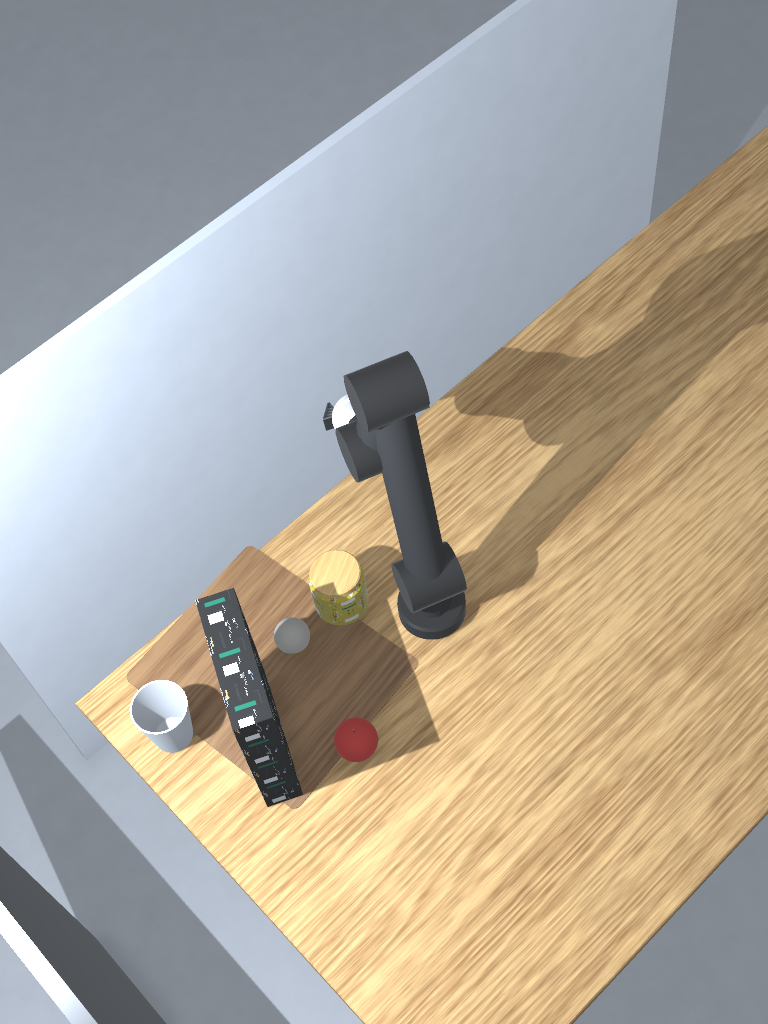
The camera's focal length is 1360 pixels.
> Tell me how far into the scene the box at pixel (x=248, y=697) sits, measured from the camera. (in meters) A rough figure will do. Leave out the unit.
1.8
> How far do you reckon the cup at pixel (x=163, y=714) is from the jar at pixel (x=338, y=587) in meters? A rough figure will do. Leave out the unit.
0.3
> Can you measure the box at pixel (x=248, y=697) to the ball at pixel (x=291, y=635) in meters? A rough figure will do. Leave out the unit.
0.3
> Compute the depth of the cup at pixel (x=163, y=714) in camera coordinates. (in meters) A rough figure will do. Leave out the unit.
2.1
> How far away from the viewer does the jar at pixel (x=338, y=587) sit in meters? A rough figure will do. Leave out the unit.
2.1
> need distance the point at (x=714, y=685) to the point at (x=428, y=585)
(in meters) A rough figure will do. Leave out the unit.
0.5
